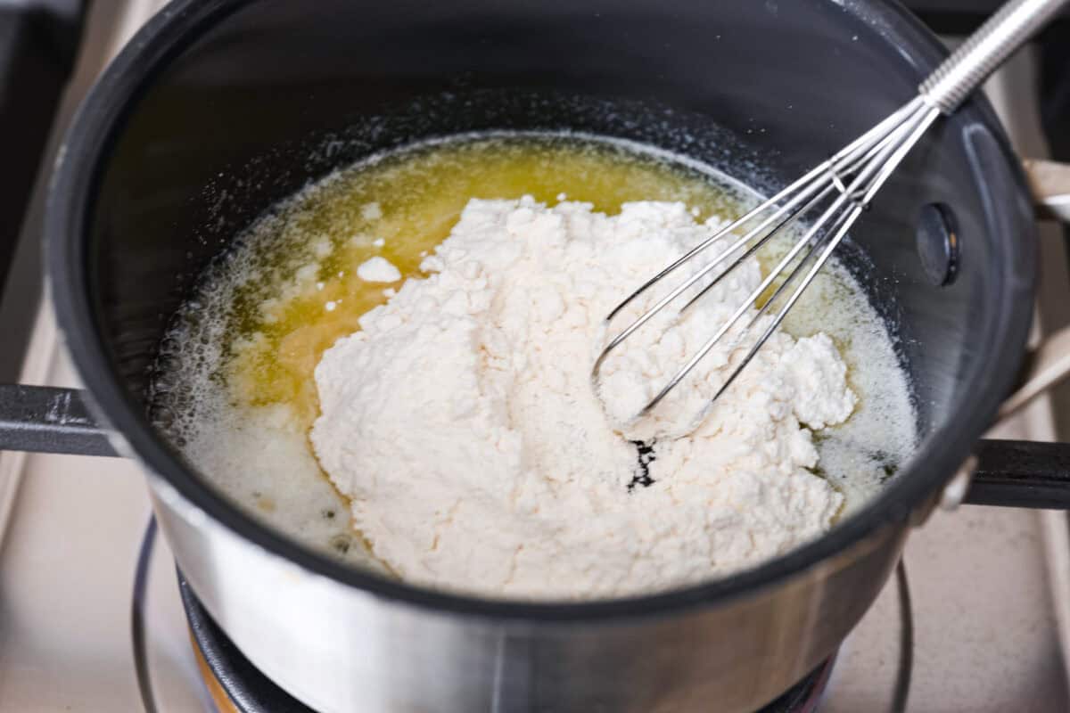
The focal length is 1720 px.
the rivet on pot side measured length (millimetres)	15
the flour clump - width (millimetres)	97
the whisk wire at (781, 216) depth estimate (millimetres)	327
